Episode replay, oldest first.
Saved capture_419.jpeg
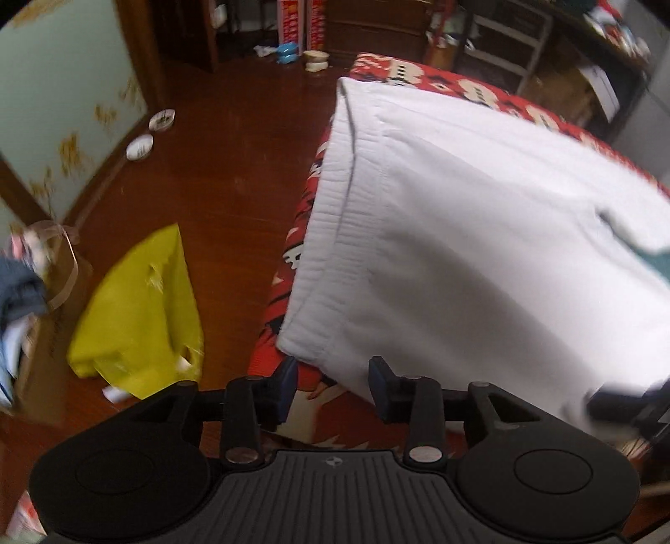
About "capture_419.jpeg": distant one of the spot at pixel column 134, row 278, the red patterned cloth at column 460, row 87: the spot at pixel column 134, row 278
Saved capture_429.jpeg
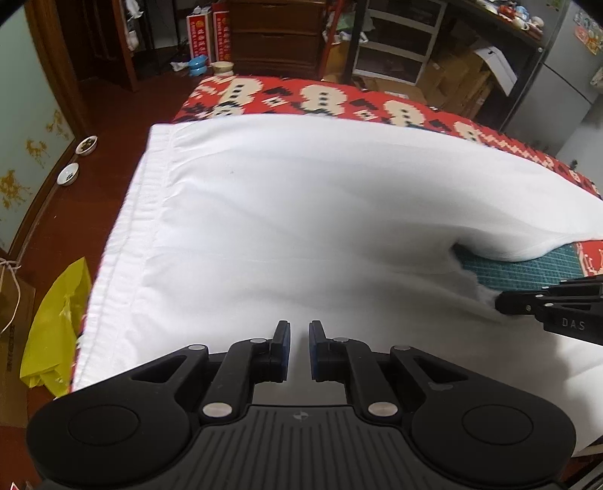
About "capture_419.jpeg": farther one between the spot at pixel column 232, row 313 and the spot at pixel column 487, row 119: the spot at pixel column 232, row 313
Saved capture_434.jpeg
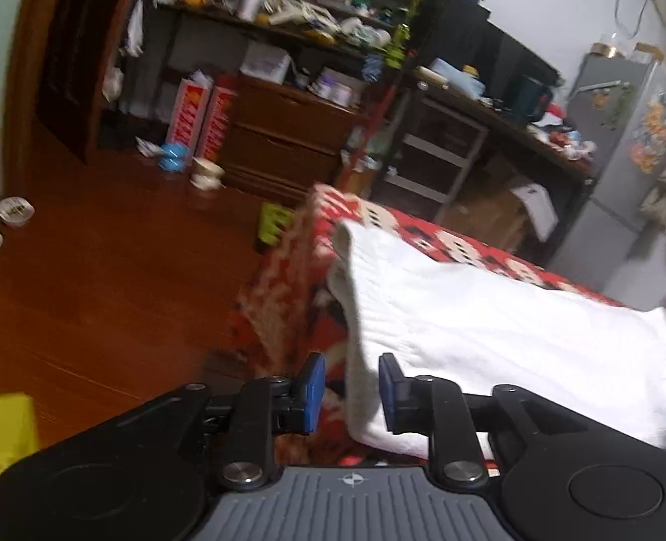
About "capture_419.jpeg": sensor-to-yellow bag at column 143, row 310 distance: 51.8 centimetres
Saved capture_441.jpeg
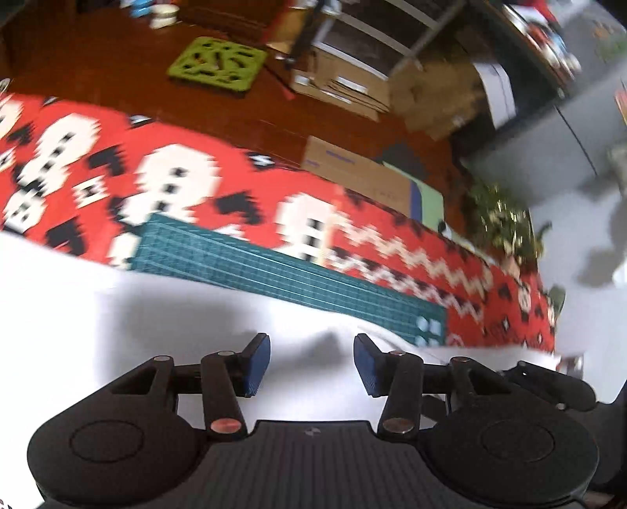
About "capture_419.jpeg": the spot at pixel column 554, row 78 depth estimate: 101.4 centimetres
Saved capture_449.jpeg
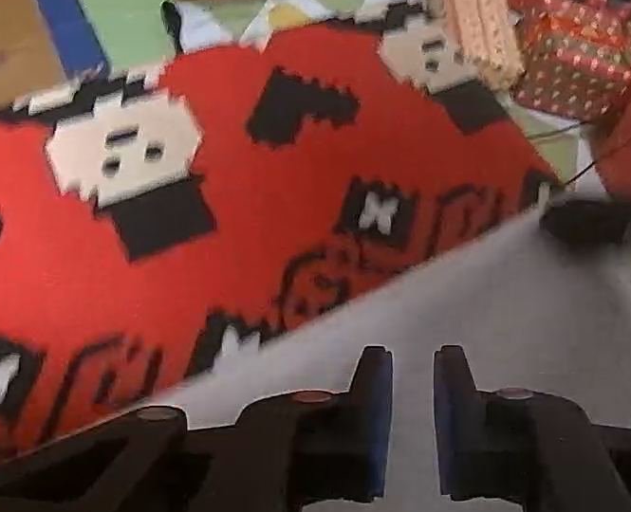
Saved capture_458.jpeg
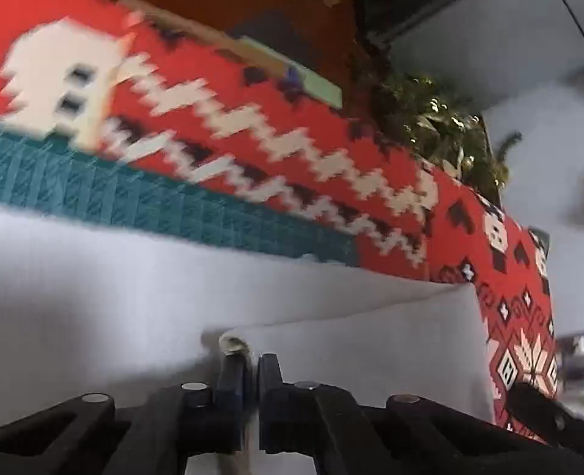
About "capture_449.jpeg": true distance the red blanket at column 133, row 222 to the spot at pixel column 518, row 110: 86.9 centimetres
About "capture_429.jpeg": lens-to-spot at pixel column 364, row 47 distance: 124.1 centimetres
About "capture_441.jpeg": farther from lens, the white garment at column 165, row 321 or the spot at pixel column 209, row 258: the spot at pixel column 209, row 258
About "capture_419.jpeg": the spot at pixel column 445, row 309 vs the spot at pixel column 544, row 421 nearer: the spot at pixel column 544, row 421
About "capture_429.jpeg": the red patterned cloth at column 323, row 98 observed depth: 35.8 centimetres
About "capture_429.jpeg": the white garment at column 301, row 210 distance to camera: 24.1 centimetres
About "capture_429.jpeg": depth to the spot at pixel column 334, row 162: 27.6 centimetres
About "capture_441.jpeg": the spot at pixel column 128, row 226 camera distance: 18.7 centimetres
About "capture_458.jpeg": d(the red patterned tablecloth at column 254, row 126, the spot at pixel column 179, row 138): 4.7 centimetres
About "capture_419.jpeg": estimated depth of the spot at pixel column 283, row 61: 134.1 centimetres
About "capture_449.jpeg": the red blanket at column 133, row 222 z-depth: 20.2 centimetres
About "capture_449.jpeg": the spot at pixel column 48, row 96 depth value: 21.3 centimetres
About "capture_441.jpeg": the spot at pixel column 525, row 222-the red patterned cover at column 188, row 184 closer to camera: the red patterned cover at column 188, row 184
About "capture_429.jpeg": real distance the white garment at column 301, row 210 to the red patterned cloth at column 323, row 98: 22.9 centimetres
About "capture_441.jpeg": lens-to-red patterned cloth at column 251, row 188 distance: 23.9 centimetres
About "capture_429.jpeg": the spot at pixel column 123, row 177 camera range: 90.3 centimetres
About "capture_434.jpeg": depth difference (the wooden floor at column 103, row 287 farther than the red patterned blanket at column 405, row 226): 37.9 centimetres
